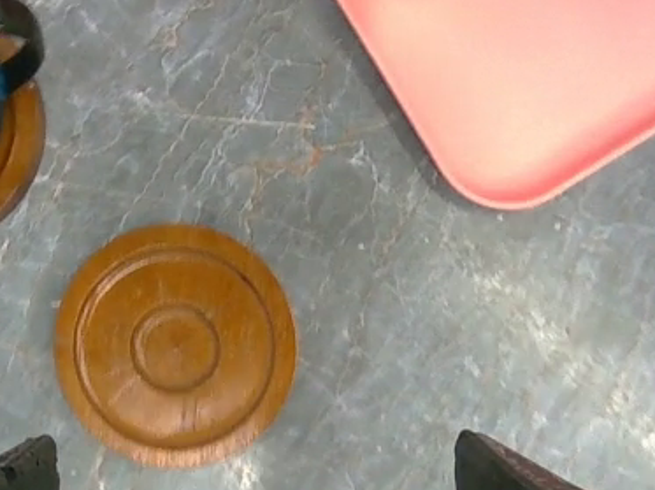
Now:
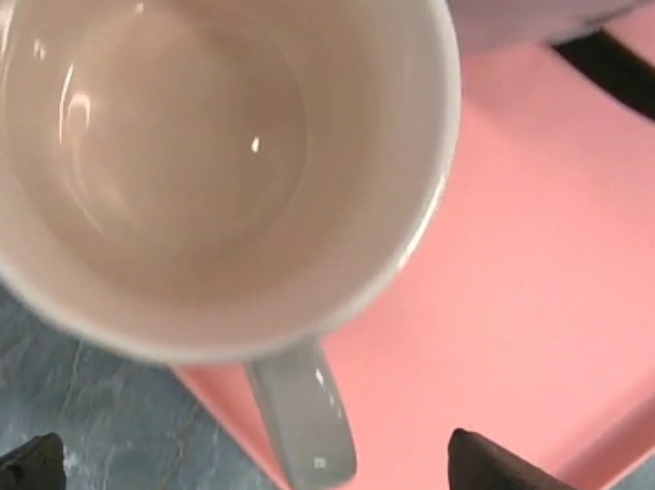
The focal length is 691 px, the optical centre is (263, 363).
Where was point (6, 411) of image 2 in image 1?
[209, 26]
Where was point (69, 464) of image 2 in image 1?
[244, 69]
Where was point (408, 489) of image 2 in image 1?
[487, 126]
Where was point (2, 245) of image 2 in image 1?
out of view
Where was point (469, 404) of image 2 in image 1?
[541, 66]
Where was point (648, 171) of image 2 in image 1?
out of view
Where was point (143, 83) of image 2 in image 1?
out of view
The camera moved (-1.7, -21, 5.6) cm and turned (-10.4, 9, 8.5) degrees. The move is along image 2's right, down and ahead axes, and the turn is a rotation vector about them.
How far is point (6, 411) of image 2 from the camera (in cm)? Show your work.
Same point in image 1: (209, 26)
Lens distortion: small
Corrected for the turn = (209, 26) rotated by (10.4, -9, -8.5) degrees = (17, -138)
Shift in y = -138 - 411 = -549 px
Pixels from centre = -138 - 363 = -501 px
Depth = (focal length * move down - pixels from centre * move ahead) / shift = (691 * (-21) - (-501) * 5.6) / (-549) = (-14511 - (-2805.6)) / (-549) = -11705.4 / (-549) = 21.3 cm
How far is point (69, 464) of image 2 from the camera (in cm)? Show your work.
Same point in image 1: (244, 69)
Lens distortion: small
Corrected for the turn = (244, 69) rotated by (10.4, -9, -8.5) degrees = (67, -87)
Shift in y = -87 - 464 = -551 px
Pixels from centre = -87 - 363 = -450 px
Depth = (focal length * move down - pixels from centre * move ahead) / shift = (691 * (-21) - (-450) * 5.6) / (-551) = (-14511 - (-2520)) / (-551) = -11991 / (-551) = 21.8 cm
